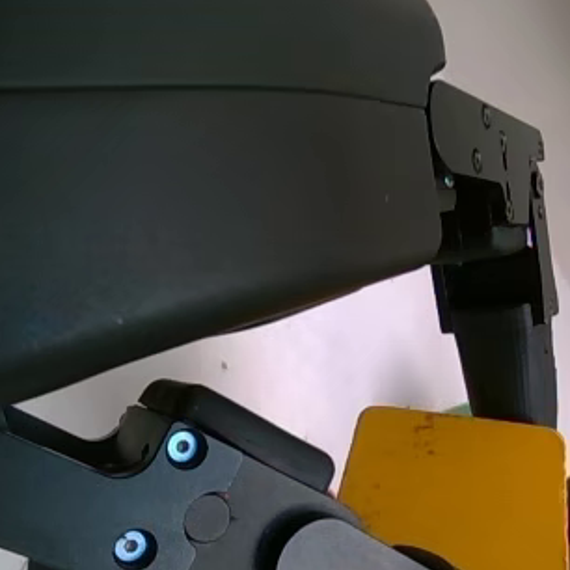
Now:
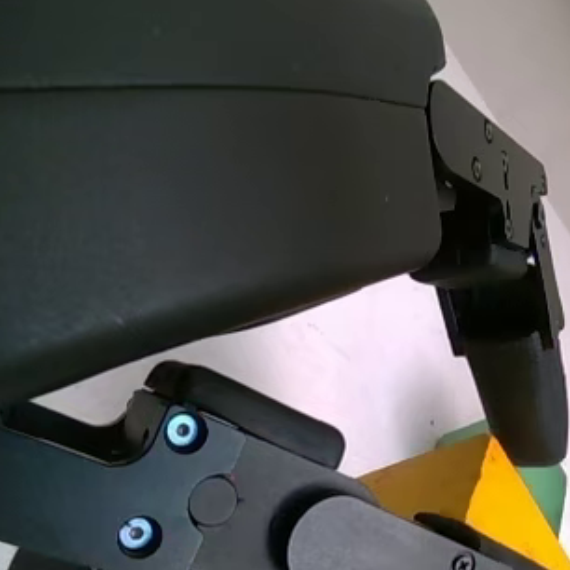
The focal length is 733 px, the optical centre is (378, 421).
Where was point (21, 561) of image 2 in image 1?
hidden
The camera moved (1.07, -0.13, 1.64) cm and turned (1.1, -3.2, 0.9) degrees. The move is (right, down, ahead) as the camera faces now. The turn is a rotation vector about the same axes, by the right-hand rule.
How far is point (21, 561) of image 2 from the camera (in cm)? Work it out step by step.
Match in image 1: hidden, so can't triangulate
Estimated depth ~ 17.0 cm
